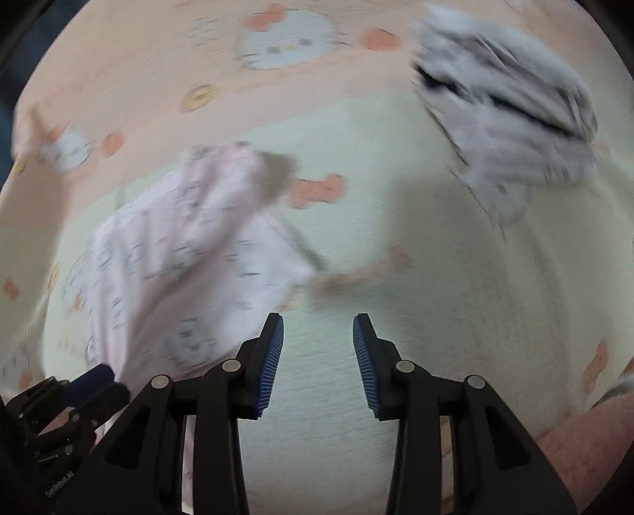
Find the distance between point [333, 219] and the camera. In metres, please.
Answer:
It's about 0.186 m away.
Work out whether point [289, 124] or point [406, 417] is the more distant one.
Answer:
point [289, 124]
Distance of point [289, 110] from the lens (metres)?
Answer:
The depth is 0.252 m.
